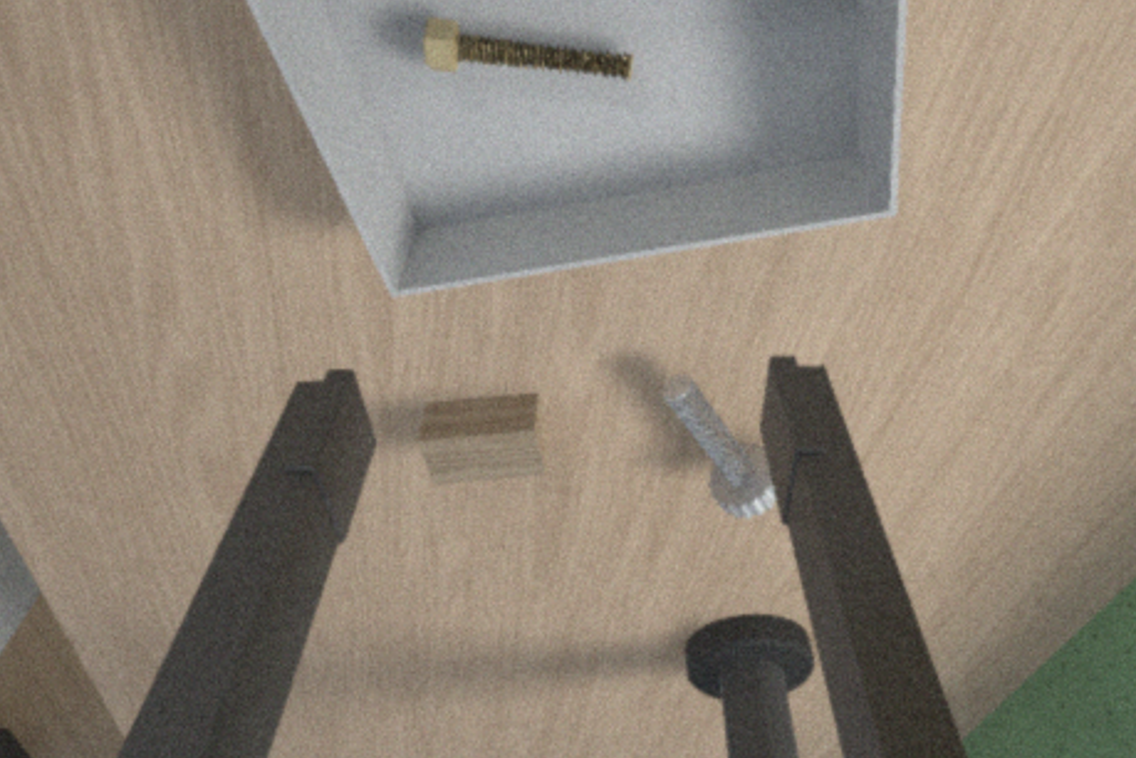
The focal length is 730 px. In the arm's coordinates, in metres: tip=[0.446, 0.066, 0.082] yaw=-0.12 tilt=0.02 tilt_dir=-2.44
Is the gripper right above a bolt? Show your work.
Bolt: pixel (513, 53)
Going straight down, the gripper lands at: (587, 91)
Offset right in the image: about -0.024 m
Offset up in the image: about 0.018 m
Image right, in the arm's axes = (cos(yaw), sin(yaw)) = (cos(-0.12), sin(-0.12)) = (0.993, -0.120)
Image up, in the arm's axes = (-sin(yaw), cos(yaw)) = (0.120, 0.993)
Move = offset right * image right + offset up * image up = -0.024 * (0.993, -0.120) + 0.018 * (0.120, 0.993) = (-0.022, 0.021) m
New position = tip + move = (0.446, 0.066) + (-0.022, 0.021) = (0.424, 0.087) m
Distance to move = sqrt((-0.022)^2 + 0.021^2) = 0.030 m
Lined up (within 0.02 m)? 0.030 >= 0.02, so no
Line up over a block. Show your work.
Block: pixel (483, 439)
Going straight down, the gripper lands at: (587, 91)
Offset right in the image: about -0.056 m
Offset up in the image: about -0.162 m
Image right, in the arm's axes = (cos(yaw), sin(yaw)) = (cos(-0.12), sin(-0.12)) = (0.993, -0.120)
Image up, in the arm's axes = (-sin(yaw), cos(yaw)) = (0.120, 0.993)
Move = offset right * image right + offset up * image up = -0.056 * (0.993, -0.120) + (-0.162) * (0.120, 0.993) = (-0.075, -0.154) m
New position = tip + move = (0.446, 0.066) + (-0.075, -0.154) = (0.371, -0.088) m
Distance to move = sqrt((-0.075)^2 + (-0.154)^2) = 0.171 m
Lined up already (within 0.02 m)? 0.171 >= 0.02, so no
